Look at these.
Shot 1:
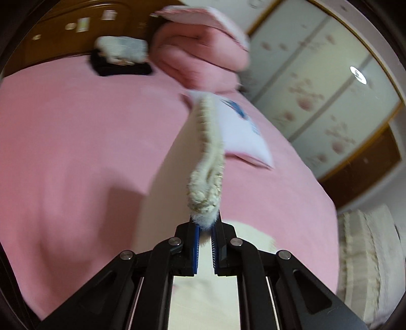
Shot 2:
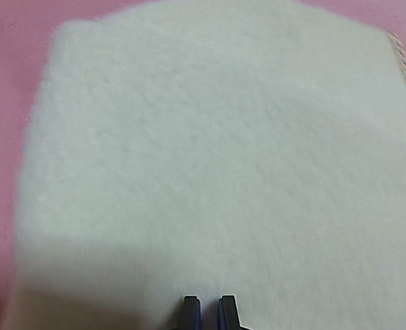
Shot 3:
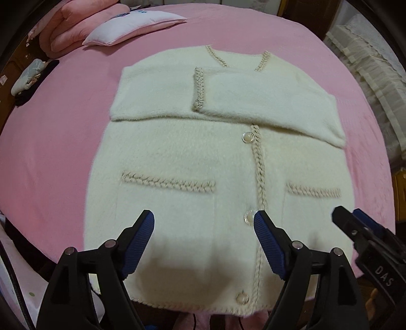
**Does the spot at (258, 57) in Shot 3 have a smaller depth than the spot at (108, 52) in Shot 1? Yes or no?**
yes

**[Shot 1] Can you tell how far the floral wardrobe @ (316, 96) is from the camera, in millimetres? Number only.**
1274

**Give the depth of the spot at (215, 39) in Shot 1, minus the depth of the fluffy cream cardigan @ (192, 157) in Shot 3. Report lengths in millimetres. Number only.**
364

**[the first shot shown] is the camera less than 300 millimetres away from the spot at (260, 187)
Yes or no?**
no

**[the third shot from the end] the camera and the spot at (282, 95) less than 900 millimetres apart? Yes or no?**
no

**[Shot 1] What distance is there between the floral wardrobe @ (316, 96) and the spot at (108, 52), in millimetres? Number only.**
1957

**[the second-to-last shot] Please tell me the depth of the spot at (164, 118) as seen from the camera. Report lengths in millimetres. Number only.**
127

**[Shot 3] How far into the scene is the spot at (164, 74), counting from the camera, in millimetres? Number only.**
295

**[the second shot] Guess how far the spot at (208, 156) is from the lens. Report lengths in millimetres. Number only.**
124

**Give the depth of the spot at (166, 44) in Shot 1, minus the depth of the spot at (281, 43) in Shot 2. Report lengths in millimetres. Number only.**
486

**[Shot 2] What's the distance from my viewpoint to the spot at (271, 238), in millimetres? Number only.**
115

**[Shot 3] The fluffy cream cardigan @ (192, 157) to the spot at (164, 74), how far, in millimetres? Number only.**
224

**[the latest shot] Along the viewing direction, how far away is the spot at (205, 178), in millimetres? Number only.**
218

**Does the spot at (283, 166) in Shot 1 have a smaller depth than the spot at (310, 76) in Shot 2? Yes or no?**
no

